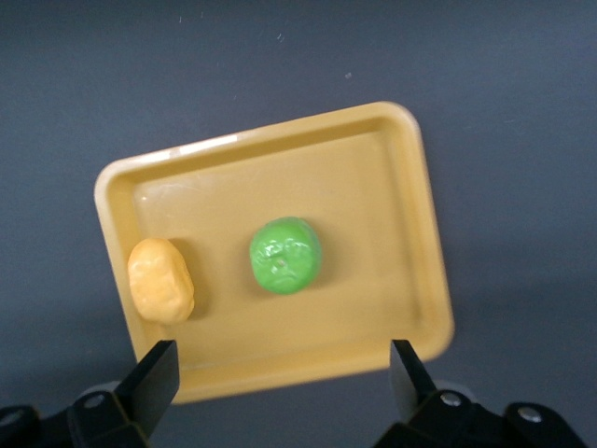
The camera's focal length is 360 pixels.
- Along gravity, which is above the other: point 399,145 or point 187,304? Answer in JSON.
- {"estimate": "point 187,304"}
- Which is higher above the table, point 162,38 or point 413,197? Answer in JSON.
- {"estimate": "point 413,197"}
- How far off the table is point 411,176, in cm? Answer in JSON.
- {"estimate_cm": 2.2}
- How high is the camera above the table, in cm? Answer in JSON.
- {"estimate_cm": 38.8}
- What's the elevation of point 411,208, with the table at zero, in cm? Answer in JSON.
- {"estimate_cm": 1.6}
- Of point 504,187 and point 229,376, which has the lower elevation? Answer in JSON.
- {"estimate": "point 504,187"}
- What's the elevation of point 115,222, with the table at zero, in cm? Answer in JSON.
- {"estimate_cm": 3.2}
